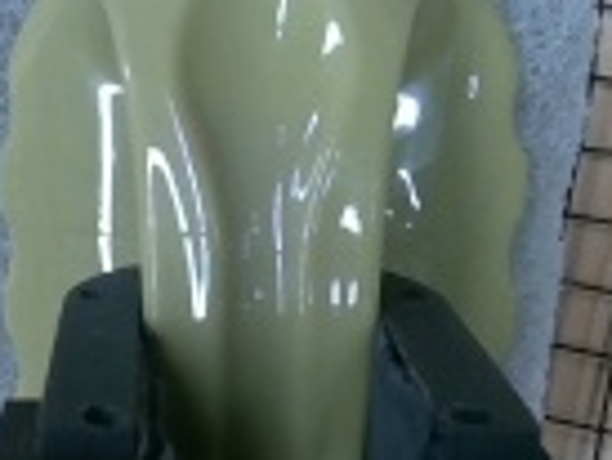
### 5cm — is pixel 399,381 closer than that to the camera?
no

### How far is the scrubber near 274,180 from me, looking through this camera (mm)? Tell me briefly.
Measured from the camera, the scrubber near 274,180 is 91mm away.

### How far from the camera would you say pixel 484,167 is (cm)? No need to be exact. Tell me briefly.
The z-distance from the camera to pixel 484,167 is 10cm.

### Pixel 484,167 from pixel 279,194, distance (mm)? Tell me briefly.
The segment joining pixel 484,167 and pixel 279,194 has a length of 25mm.

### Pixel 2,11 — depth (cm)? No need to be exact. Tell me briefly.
Relative to the camera, pixel 2,11 sits at a depth of 11cm.

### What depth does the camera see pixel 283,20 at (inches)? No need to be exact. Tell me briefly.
The distance from the camera to pixel 283,20 is 4in.

